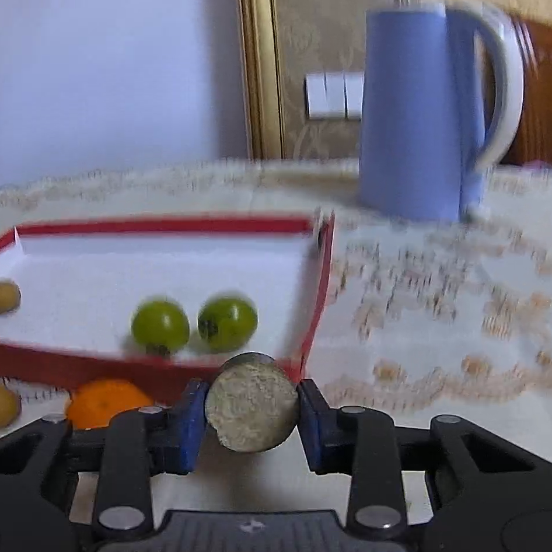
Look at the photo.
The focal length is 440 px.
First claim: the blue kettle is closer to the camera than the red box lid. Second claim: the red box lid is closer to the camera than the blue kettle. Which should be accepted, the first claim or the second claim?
the second claim
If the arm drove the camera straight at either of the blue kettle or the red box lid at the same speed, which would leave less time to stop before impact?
the red box lid
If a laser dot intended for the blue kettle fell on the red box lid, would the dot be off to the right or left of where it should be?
left
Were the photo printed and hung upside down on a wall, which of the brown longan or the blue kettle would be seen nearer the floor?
the blue kettle
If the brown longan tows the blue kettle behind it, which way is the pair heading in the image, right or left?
left
